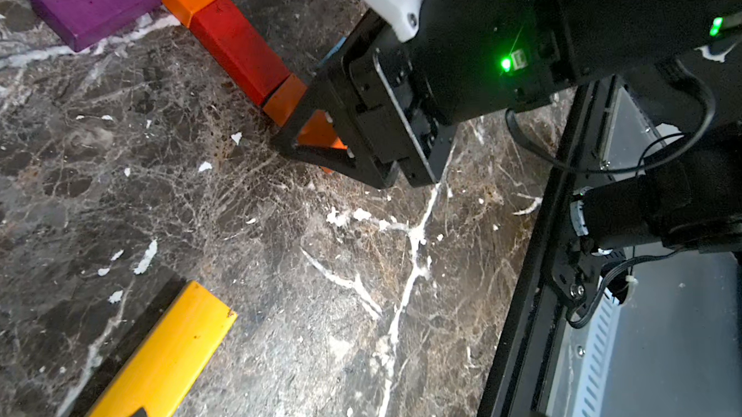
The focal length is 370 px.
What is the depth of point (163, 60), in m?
0.223
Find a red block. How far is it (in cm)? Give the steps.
Pixel: (220, 26)
Edges: (221, 65), (258, 33)
Span in pixels = √((258 − 221)² + (65 − 33)²) = 49 px
Real span ≈ 3.2 cm
Distance from the camera = focal length × real span / span in pixels = 370 × 3.2 / 49 = 24.2 cm
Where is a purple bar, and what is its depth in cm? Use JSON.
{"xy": [90, 1], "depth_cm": 19.5}
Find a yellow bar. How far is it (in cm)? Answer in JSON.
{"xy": [157, 376], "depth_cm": 17.1}
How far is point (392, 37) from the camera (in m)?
0.157
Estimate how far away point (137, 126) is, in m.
0.206
